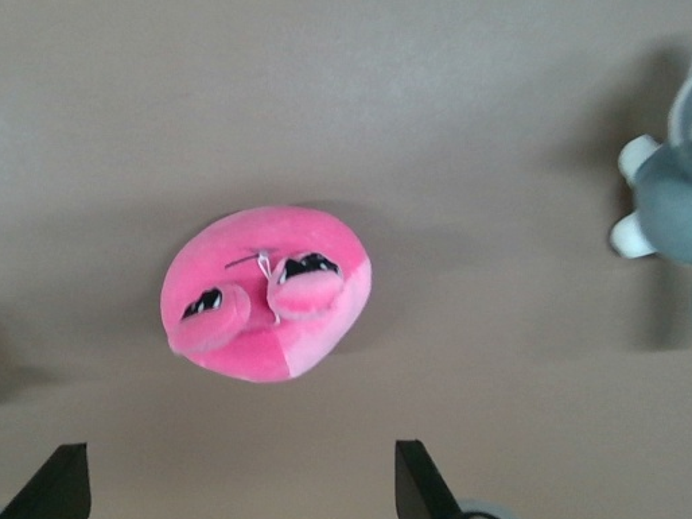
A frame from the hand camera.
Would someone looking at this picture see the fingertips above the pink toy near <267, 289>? No.
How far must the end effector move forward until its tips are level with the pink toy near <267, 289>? Roughly 8.3 in.
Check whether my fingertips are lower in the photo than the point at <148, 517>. No.
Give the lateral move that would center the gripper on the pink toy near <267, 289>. 0.2 in right.
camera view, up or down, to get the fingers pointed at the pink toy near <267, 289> Up.
